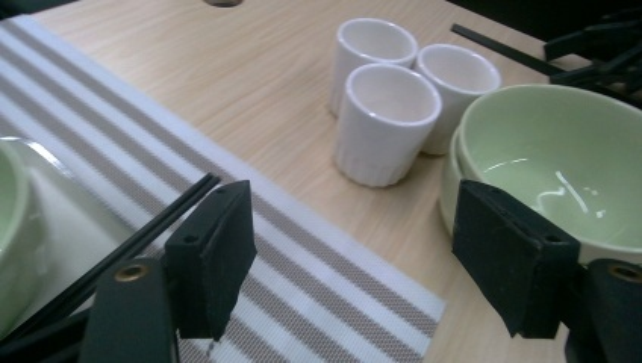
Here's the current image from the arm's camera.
Operator: Could you figure out which of the spot at <468, 67> and the spot at <106, 52> is farther away?
Robot: The spot at <106, 52>
Operator: Is the distance from the camera to the spot at <283, 345> greater than the distance to the spot at <217, 159>?
Robot: No
Operator: What's the camera's distance to the spot at <81, 282>? Use centimeters. No need to be exact. Don't use digits.
Robot: Sixteen centimetres
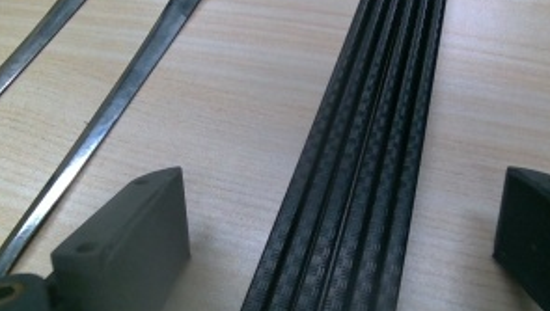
Operator: Could you figure out which of the spot at <515, 101> and the spot at <163, 196> is farther away?
Robot: The spot at <515, 101>
Operator: Is the distance from the camera to the spot at <118, 136> greater than the distance to the spot at <502, 289>?
Robot: Yes
Operator: What's the camera's distance to the spot at <174, 283>? Use centimeters. No need to be exact. Don't use digits.
Robot: Ten centimetres
